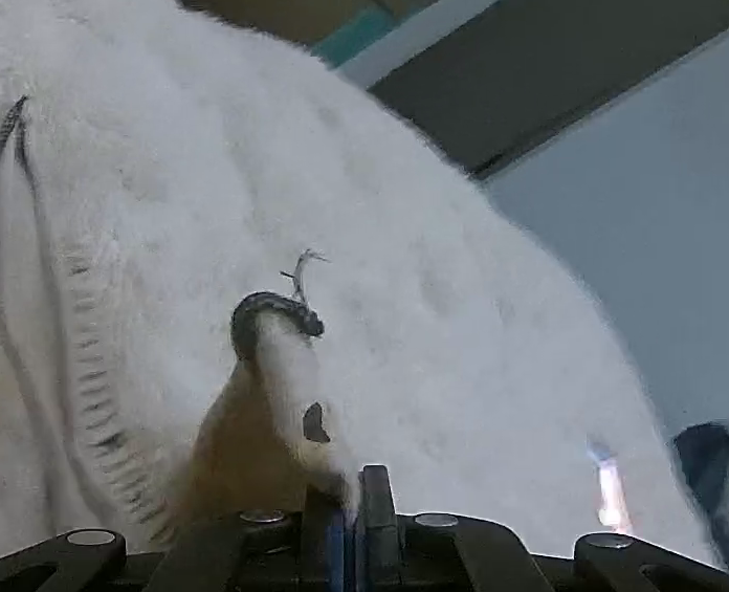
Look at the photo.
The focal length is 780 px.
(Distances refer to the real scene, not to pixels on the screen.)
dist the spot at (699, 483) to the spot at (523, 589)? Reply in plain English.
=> Approximately 216.6 centimeters.
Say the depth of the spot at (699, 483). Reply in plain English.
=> Estimated at 198.6 centimeters.
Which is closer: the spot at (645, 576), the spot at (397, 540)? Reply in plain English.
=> Going with the spot at (645, 576).
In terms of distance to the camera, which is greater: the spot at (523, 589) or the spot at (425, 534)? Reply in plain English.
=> The spot at (425, 534) is farther.
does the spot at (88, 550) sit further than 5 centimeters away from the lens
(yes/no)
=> Yes
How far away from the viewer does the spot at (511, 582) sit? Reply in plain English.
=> Estimated at 8.3 centimeters.
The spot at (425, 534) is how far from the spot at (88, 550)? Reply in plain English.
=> Roughly 4.6 centimeters.
